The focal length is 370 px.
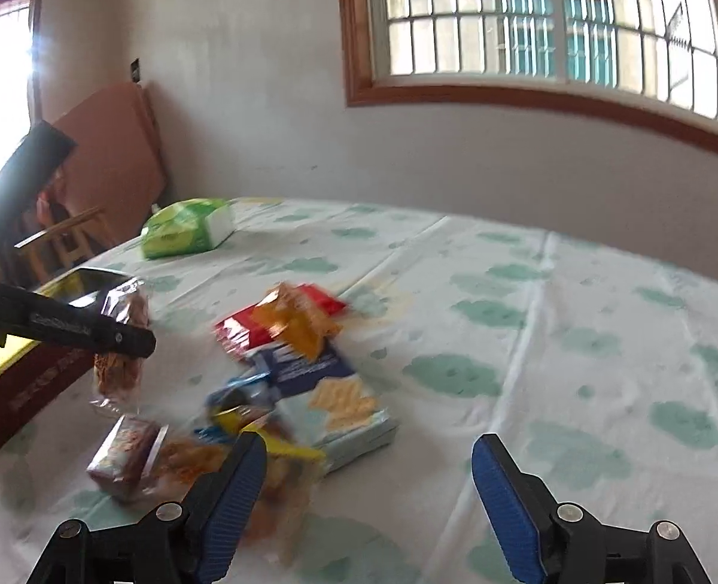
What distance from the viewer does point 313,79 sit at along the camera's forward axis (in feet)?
4.389

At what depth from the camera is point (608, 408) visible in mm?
193

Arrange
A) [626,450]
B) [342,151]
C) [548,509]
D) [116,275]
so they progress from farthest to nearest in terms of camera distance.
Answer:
[342,151], [116,275], [626,450], [548,509]

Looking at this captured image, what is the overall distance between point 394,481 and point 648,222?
1148 millimetres

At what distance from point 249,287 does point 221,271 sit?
0.074m

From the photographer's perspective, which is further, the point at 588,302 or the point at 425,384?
the point at 588,302

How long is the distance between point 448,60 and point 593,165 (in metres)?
0.705

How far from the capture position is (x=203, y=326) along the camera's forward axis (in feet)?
1.055

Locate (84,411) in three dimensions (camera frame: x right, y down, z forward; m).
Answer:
(-0.220, 0.086, 0.221)

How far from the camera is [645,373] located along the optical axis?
21.6 cm

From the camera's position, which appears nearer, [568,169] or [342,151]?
[568,169]

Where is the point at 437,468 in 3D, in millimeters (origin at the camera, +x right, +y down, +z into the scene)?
(41, 91, 173)

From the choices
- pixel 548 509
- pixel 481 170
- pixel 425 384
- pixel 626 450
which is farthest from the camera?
pixel 481 170

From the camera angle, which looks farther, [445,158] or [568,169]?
[445,158]

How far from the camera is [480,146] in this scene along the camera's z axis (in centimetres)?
109.7

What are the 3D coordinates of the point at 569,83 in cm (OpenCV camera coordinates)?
(67.0, -71.0, 92.2)

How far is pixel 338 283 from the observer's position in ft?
1.238

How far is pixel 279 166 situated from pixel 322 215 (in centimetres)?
113.5

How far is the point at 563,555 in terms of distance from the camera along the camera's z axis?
54 millimetres

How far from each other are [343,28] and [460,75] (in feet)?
1.563

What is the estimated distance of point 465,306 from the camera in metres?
0.321

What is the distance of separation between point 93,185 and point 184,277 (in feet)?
6.694

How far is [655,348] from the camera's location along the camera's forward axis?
241 millimetres
